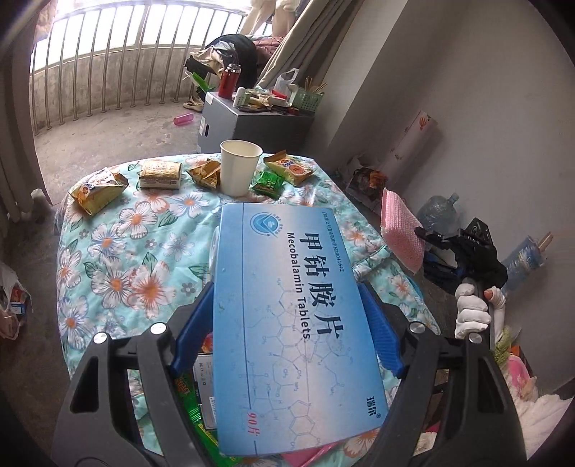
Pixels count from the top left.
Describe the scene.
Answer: A light blue box of tablets is in front of the camera, between two dark gripper fingers. Behind it is a table with a floral cloth, holding a white cup and several small packets. A grey cabinet with assorted items on top stands near a barred railing.
Give me the range from the camera to the flower-print quilted counter at (119, 251). [cm] Round it. Spell it out.
Answer: twenty-three centimetres
Can you tell me which is farther away, the spot at pixel (400, 257) or the spot at pixel (332, 133)?
Answer: the spot at pixel (332, 133)
How far apart are the flower-print quilted counter at (119, 251) and the spot at pixel (344, 236) in real space, point to point? [cm] Round it. Spell it out.
Answer: thirty-nine centimetres
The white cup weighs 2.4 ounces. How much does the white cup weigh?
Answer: 2.4 ounces
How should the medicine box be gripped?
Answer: Hold it gently by its sides so the carton doesn't get crushed.
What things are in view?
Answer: Tablet box, white cup, small packets, floral tablecloth, grey cabinet, railing, bottles
